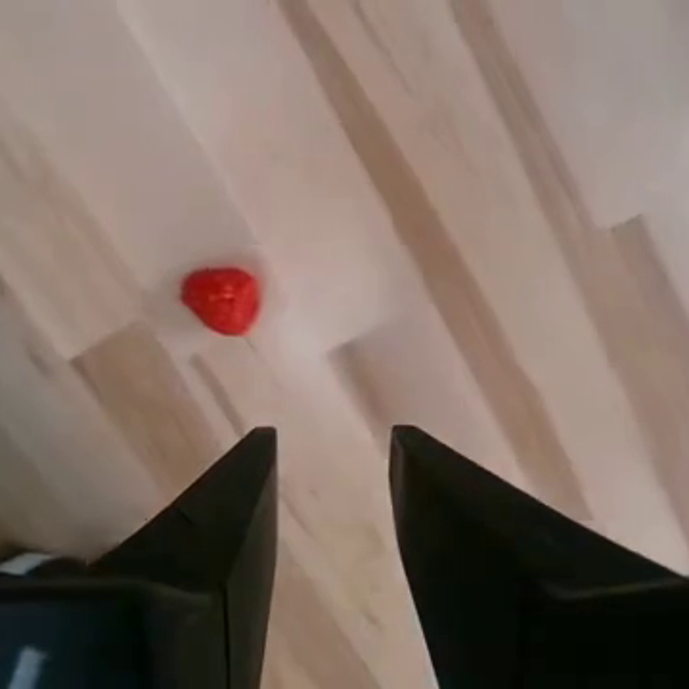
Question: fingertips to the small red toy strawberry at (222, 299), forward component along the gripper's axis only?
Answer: around 0.101 meters

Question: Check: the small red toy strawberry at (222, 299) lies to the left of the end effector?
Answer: yep

